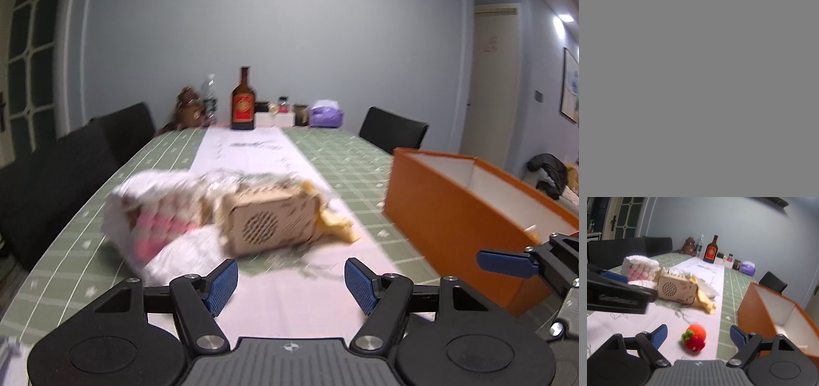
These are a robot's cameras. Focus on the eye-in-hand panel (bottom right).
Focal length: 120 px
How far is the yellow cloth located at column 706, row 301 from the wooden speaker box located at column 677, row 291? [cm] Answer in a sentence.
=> The vector from the yellow cloth located at column 706, row 301 to the wooden speaker box located at column 677, row 291 has a length of 9.1 cm.
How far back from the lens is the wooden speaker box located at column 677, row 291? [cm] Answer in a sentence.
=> The distance between the lens and the wooden speaker box located at column 677, row 291 is 34.8 cm.
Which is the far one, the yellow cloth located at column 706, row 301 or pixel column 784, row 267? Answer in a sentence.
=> Looking at the yellow cloth located at column 706, row 301 and pixel column 784, row 267, the one further back is pixel column 784, row 267.
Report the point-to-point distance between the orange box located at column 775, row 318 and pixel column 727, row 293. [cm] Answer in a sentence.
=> The orange box located at column 775, row 318 and pixel column 727, row 293 are 24.3 cm apart.
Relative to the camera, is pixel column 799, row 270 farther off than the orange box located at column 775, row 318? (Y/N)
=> Y
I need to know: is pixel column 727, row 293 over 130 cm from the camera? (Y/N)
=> N
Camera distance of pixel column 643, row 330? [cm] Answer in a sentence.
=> From the viewpoint of this photo, pixel column 643, row 330 is 23.0 cm away.
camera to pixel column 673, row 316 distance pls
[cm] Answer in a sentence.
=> Seen from the camera, pixel column 673, row 316 lies at a depth of 30.1 cm.
